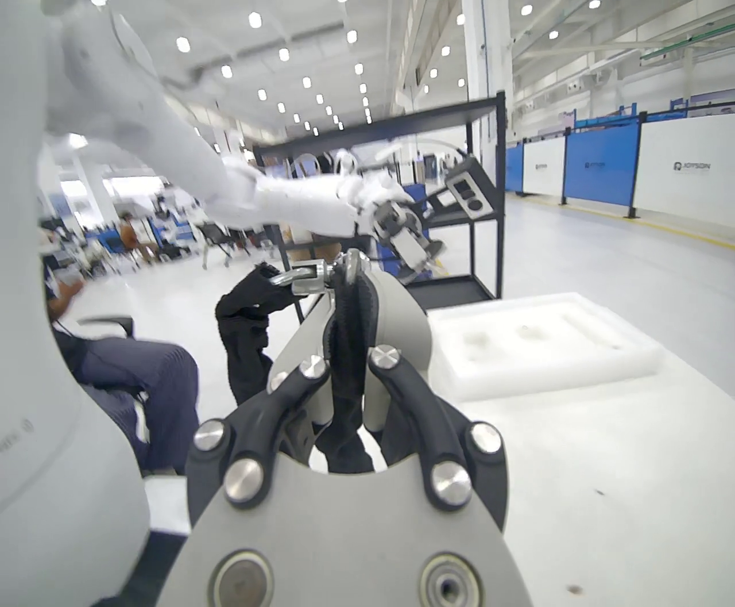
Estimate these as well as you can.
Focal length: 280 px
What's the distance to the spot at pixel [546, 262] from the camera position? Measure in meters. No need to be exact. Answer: 2.20 meters.
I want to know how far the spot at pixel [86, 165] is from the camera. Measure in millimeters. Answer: 4045 millimeters.
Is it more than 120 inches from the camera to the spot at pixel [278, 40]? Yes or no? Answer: Yes.
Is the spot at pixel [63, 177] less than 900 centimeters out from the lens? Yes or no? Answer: Yes.
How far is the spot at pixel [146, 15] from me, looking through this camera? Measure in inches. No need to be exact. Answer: 117 inches.
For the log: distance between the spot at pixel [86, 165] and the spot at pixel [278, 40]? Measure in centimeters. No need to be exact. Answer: 357 centimeters.
